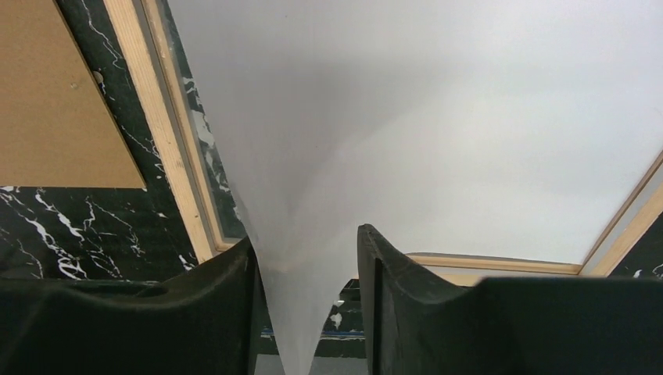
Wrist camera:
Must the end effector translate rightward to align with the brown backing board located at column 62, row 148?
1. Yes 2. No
2. No
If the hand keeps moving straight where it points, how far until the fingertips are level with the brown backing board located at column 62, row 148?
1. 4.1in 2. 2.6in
1. 4.1in
